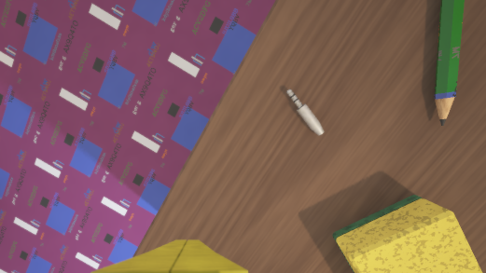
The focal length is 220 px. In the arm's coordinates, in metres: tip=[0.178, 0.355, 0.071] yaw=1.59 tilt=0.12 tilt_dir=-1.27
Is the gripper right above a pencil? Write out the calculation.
Pencil: at (451, 26)
Spot straight below the gripper: (205, 201)
Error right in the picture ≈ 0.141 m
Error up in the picture ≈ 0.114 m
Picture right, in the arm's axes = (cos(yaw), sin(yaw)) = (cos(1.59), sin(1.59)) = (-0.019, 1.000)
Picture up, in the arm's axes = (-sin(yaw), cos(yaw)) = (-1.000, -0.019)
Move = error right * picture right + error up * picture up = 0.141 * (-0.019, 1.000) + 0.114 * (-1.000, -0.019) = (-0.117, 0.139) m
New position = tip + move = (0.178, 0.355) + (-0.117, 0.139) = (0.061, 0.494) m
Distance to move = sqrt((-0.117)^2 + 0.139^2) = 0.182 m
Lined up (within 0.02 m)? 0.182 >= 0.02, so no
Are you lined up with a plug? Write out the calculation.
Plug: at (306, 114)
Spot straight below the gripper: (205, 201)
Error right in the picture ≈ 0.067 m
Error up in the picture ≈ 0.067 m
Picture right, in the arm's axes = (cos(yaw), sin(yaw)) = (cos(1.59), sin(1.59)) = (-0.019, 1.000)
Picture up, in the arm's axes = (-sin(yaw), cos(yaw)) = (-1.000, -0.019)
Move = error right * picture right + error up * picture up = 0.067 * (-0.019, 1.000) + 0.067 * (-1.000, -0.019) = (-0.068, 0.066) m
New position = tip + move = (0.178, 0.355) + (-0.068, 0.066) = (0.110, 0.421) m
Distance to move = sqrt((-0.068)^2 + 0.066^2) = 0.095 m
Lined up (within 0.02 m)? 0.095 >= 0.02, so no
